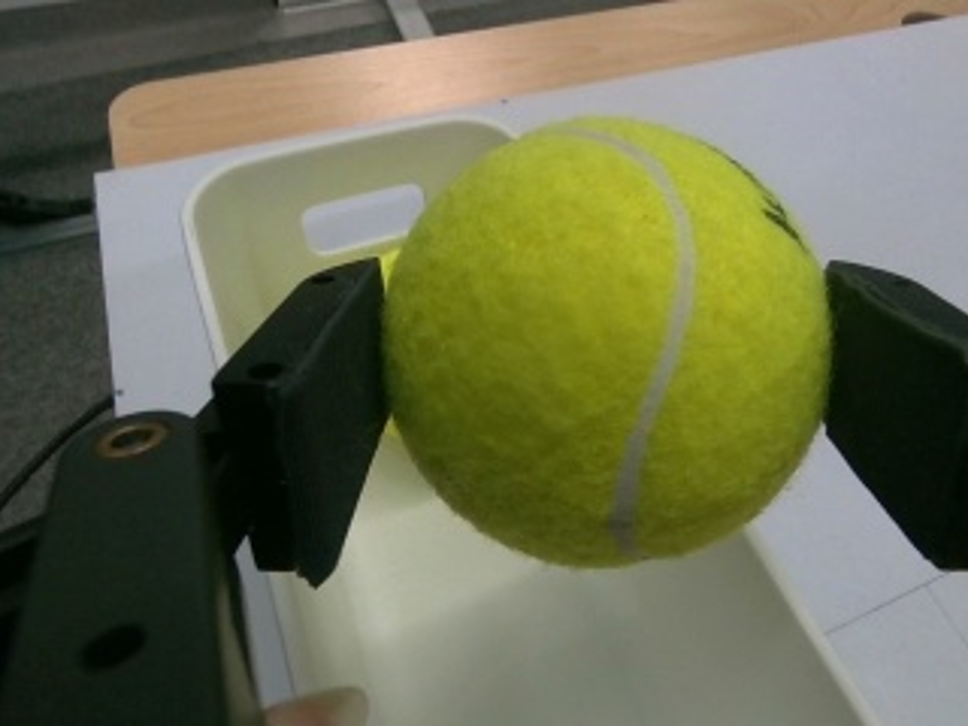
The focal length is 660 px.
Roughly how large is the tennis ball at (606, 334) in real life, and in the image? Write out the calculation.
Physical size: about 5.4 cm
Edges: (606, 119), (606, 564)
Size in the image = 564 - 119 = 445 px
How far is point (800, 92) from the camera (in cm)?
39.1
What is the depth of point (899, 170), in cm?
35.9
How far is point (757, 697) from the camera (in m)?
0.142
